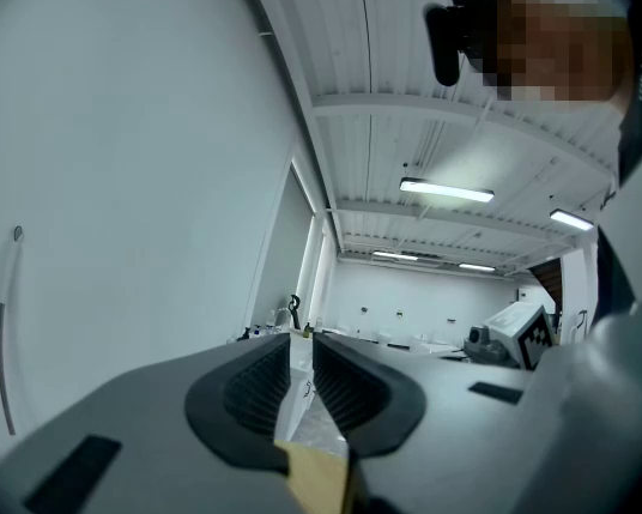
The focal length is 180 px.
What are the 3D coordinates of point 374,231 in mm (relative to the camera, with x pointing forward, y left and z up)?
(4286, -1293, 600)

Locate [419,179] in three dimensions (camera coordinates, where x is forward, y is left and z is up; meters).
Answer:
(1.853, -1.147, 0.875)

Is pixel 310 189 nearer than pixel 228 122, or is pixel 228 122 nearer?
pixel 228 122

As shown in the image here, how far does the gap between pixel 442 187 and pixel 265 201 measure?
193.3 centimetres

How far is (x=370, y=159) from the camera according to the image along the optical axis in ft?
6.823

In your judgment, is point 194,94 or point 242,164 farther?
point 242,164

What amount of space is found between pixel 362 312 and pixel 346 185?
11.282 feet

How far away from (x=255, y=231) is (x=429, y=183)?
191.8 cm

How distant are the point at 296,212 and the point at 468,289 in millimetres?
5462

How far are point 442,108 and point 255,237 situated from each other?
183.0 cm

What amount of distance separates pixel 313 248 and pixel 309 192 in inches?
37.38

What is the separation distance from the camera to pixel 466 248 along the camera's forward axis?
418.8cm

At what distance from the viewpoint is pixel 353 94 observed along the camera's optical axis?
4.123 feet

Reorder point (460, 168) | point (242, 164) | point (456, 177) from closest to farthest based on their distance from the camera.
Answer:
point (242, 164)
point (460, 168)
point (456, 177)

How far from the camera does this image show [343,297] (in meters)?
4.946

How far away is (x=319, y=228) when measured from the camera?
3.116 metres

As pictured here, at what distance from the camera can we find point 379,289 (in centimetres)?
490.3

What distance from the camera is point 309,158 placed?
6.661 feet

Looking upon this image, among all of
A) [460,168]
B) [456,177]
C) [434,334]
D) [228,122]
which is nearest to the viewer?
[228,122]

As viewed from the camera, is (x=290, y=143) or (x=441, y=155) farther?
(x=441, y=155)

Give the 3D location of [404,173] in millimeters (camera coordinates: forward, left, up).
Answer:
(2190, -1132, 1105)

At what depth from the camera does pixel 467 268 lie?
4573 millimetres

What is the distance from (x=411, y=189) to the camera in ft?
6.509
